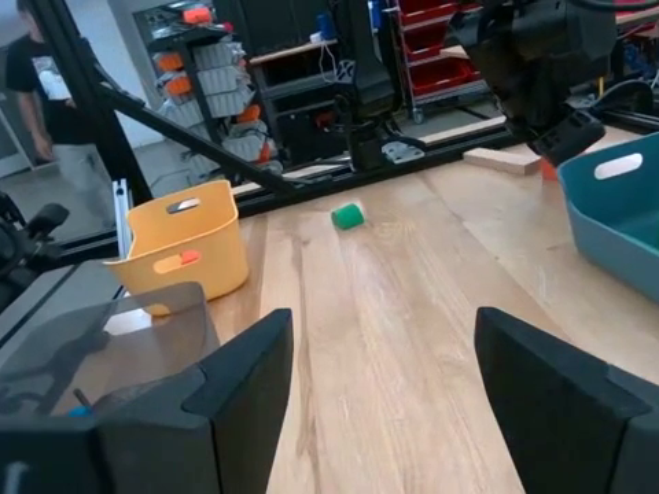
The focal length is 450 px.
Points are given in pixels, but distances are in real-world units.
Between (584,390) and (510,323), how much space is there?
0.029 meters

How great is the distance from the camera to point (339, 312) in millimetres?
402

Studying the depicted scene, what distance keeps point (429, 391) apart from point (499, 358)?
0.217m

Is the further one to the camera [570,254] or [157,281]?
[157,281]

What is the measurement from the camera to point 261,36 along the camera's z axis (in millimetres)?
3440

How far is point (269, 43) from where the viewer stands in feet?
11.395

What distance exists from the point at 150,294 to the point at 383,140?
0.475m

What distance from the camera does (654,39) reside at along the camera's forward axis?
10.793 ft

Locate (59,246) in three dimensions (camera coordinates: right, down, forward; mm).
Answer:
(-440, -1, 728)

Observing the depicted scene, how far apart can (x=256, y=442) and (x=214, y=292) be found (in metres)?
0.415

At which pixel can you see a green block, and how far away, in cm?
(348, 217), 55.5 cm

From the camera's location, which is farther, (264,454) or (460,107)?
(460,107)

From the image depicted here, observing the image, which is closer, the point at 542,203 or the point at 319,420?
the point at 319,420

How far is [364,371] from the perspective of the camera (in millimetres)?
327

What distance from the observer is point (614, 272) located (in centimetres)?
33.6

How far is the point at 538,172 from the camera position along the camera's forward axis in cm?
56.7

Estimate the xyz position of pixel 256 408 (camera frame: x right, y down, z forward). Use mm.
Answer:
(-12, 27, 74)

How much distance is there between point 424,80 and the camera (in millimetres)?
3922
